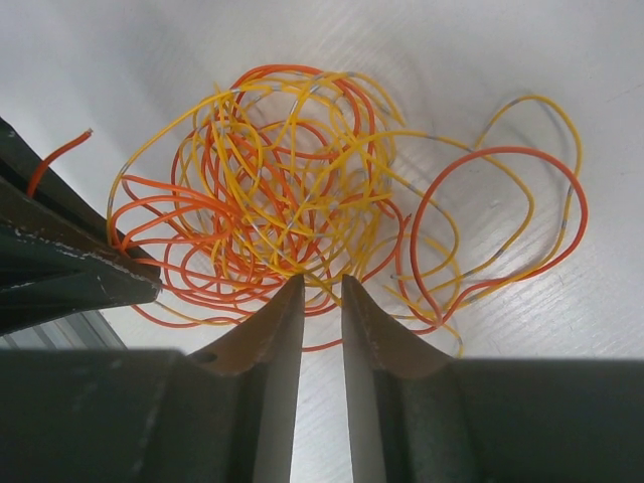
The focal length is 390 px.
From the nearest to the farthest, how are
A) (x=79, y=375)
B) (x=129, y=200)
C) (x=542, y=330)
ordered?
1. (x=79, y=375)
2. (x=542, y=330)
3. (x=129, y=200)

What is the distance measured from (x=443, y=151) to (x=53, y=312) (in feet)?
0.542

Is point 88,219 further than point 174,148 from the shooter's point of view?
No

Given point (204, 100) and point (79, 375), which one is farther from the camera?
point (204, 100)

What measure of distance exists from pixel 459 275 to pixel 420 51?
0.095 metres

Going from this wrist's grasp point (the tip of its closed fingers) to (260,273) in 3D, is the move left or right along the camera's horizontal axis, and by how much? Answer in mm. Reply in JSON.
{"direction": "left", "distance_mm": 28}

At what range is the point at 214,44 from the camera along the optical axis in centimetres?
18.7

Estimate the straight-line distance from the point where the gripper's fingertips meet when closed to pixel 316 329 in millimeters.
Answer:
52

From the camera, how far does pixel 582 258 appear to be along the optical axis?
155 mm

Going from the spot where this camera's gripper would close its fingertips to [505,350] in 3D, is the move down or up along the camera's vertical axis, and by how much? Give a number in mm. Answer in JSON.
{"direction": "down", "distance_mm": 28}

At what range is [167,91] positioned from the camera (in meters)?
0.198

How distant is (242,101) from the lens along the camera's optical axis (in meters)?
0.186

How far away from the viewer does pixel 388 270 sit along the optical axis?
17.9 centimetres

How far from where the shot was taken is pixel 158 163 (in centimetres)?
20.7

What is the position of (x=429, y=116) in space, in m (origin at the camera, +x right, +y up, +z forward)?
(0.044, 0.055, 0.163)

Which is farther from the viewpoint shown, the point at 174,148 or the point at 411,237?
the point at 174,148

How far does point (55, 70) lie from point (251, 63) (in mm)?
122

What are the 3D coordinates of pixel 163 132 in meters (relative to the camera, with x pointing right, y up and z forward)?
(-0.080, 0.057, 0.196)

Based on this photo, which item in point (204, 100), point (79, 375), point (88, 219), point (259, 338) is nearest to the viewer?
point (79, 375)

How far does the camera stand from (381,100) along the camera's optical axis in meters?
0.168

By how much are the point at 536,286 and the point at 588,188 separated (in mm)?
43

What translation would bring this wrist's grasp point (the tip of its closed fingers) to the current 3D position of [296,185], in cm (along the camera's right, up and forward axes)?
(-1.1, 4.5, 2.9)

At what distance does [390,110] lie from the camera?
167 millimetres

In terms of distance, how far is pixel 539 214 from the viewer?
15.7 centimetres

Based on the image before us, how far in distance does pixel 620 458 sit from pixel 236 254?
171 mm

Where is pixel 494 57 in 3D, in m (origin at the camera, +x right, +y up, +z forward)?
(0.067, 0.074, 0.153)

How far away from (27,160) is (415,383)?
0.137 metres
